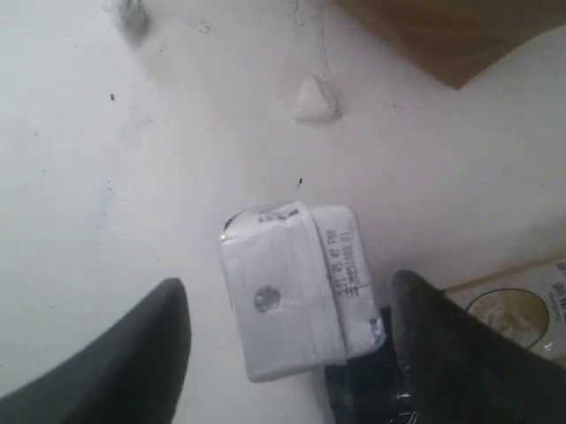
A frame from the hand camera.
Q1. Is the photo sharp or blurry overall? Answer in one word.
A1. Blurry

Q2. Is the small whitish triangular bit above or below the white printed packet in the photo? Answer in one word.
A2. Above

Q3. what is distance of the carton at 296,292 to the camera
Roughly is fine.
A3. approximately 0.13 meters

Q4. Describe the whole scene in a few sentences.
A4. A white packet with dark printed text and a round grey spot sits on a pale, slightly marked surface. Two dark, blurry gripper fingers reach in from the bottom of the photo. A brown item is at the top right, a dark item and a tan-and-dark package are at the lower right, and small whitish bits lie near the top.

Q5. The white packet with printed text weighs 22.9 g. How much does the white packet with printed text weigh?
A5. The white packet weighs 22.9 g.

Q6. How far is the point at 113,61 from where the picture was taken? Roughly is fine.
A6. approximately 0.23 meters

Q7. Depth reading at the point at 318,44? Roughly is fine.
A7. approximately 0.24 meters

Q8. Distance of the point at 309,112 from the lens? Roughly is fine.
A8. approximately 0.23 meters

